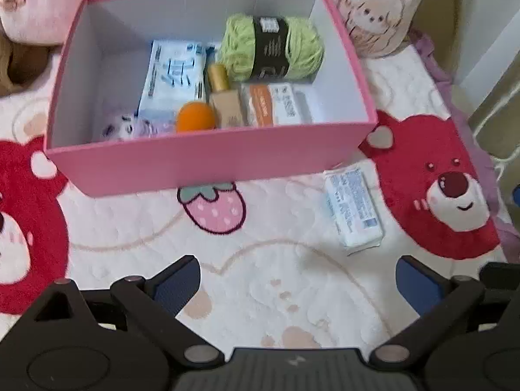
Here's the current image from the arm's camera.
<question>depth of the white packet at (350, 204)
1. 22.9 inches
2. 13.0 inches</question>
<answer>2. 13.0 inches</answer>
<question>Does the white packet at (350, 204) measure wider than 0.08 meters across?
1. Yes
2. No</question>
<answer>2. No</answer>
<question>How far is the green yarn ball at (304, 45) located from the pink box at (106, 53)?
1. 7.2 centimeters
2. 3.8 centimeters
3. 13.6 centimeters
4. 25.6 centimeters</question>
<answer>4. 25.6 centimeters</answer>
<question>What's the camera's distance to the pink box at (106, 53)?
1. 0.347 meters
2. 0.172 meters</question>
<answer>1. 0.347 meters</answer>
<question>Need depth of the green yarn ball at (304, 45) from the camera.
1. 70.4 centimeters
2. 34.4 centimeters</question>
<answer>2. 34.4 centimeters</answer>
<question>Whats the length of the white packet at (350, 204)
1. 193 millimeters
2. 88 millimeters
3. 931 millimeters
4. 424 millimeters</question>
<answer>2. 88 millimeters</answer>
